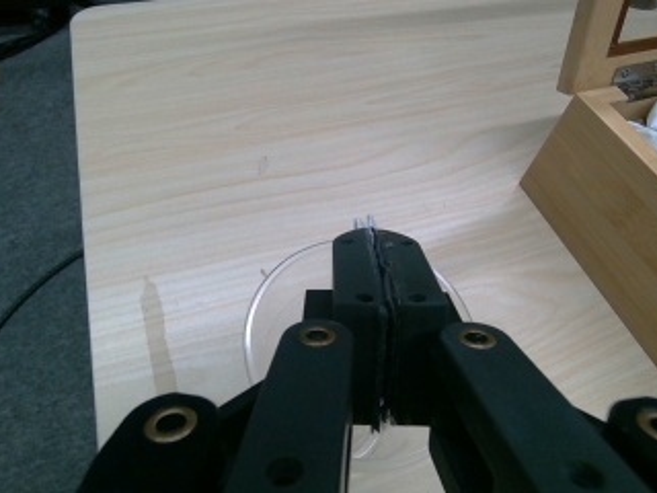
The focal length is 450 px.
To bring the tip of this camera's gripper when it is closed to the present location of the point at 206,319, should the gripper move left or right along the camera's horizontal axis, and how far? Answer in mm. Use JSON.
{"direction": "left", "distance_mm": 75}

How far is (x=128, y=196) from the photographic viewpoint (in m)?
0.275

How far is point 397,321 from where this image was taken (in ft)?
0.270

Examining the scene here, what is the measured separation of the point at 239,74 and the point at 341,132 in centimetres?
10.0

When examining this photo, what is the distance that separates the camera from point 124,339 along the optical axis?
224mm

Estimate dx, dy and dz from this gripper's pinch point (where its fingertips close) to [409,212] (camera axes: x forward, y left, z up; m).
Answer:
(0.168, -0.040, 0.029)

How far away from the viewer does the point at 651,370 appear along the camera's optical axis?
0.762ft

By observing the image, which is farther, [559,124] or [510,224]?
[510,224]

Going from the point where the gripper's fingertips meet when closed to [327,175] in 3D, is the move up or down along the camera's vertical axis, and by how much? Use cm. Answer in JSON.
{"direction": "up", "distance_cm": 5.4}

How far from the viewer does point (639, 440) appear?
53 millimetres

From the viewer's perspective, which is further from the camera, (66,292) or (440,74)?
(66,292)

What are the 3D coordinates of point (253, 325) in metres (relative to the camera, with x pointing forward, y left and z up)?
(0.231, 0.039, -0.041)

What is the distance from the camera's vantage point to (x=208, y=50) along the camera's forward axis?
0.364 m

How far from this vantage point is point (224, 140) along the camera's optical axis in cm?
30.6

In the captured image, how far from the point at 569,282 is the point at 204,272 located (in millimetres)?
212

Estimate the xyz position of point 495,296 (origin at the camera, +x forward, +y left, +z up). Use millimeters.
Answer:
(251, -95, -29)

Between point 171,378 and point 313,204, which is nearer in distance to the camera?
point 171,378

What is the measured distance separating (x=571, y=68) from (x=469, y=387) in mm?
240

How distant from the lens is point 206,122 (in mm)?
315

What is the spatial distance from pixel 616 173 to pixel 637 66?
0.070 meters

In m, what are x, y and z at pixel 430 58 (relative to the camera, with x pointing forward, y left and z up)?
(0.378, -0.087, 0.160)

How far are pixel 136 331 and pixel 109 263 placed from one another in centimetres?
4.6

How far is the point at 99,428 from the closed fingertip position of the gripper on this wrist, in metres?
0.161

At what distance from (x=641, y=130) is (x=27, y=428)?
97.5 cm

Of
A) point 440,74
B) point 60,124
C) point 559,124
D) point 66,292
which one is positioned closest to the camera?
point 559,124

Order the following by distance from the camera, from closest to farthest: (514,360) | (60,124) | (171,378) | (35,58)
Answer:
1. (514,360)
2. (171,378)
3. (60,124)
4. (35,58)

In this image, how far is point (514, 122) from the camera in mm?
339
